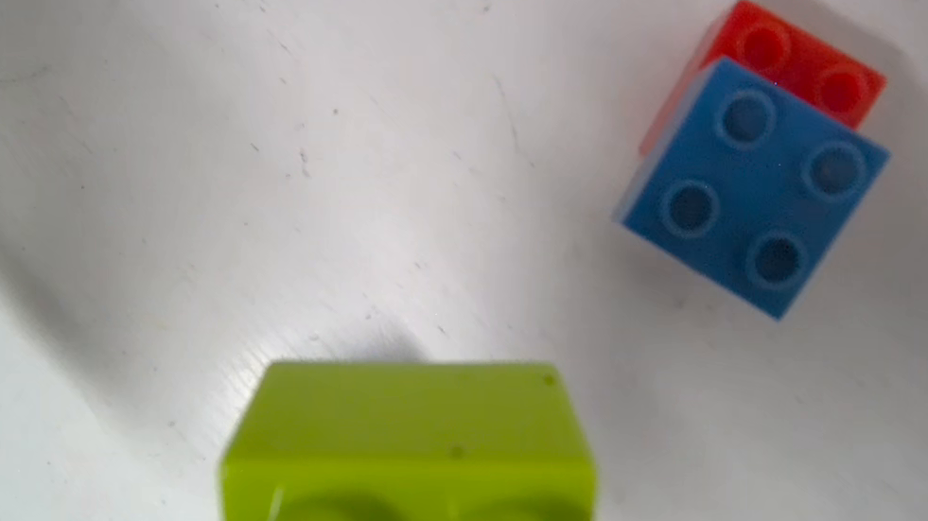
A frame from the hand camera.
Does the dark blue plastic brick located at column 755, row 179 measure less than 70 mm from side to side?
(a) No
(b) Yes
b
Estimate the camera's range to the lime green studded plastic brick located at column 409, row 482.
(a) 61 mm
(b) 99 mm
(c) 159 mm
a
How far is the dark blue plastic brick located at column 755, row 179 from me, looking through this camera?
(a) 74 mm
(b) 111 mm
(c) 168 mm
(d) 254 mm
b
